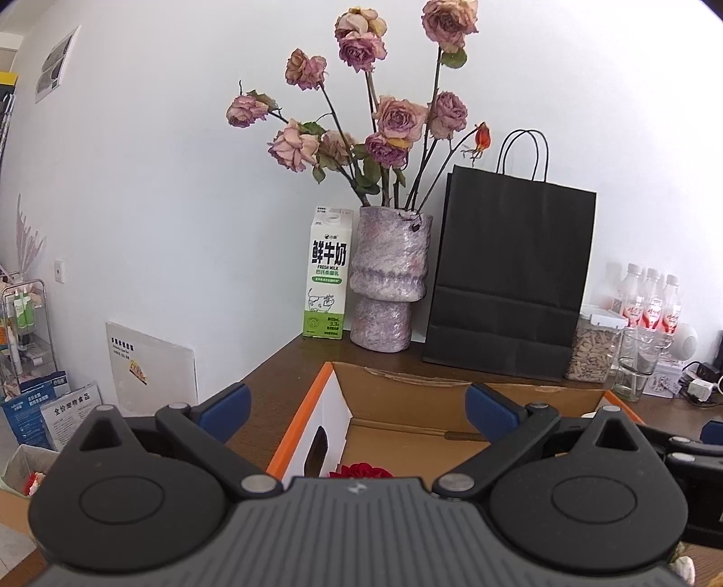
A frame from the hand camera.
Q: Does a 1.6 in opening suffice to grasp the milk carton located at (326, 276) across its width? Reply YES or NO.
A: NO.
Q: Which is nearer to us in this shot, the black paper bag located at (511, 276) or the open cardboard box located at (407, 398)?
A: The open cardboard box.
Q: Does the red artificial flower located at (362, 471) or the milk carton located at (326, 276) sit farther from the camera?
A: The milk carton.
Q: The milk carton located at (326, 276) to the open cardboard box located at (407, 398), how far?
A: Roughly 30.7 cm.
